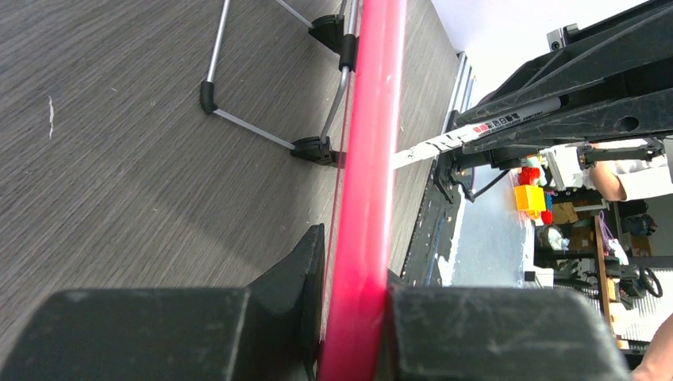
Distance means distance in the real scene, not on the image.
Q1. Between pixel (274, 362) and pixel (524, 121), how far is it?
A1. 0.210 meters

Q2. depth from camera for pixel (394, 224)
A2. 0.465 meters

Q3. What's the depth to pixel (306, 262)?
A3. 0.099 meters

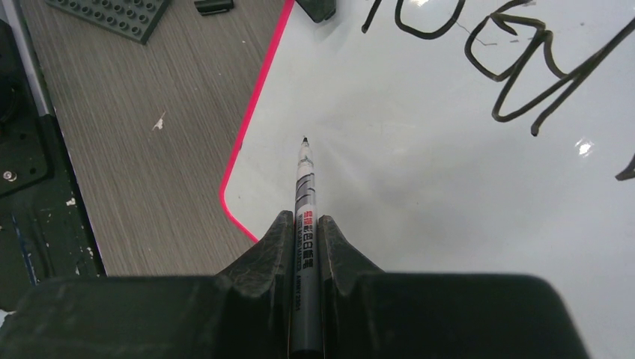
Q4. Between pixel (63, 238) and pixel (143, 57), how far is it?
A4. 0.208 meters

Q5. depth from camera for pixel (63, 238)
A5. 0.319 meters

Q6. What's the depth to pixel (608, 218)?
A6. 0.147 meters

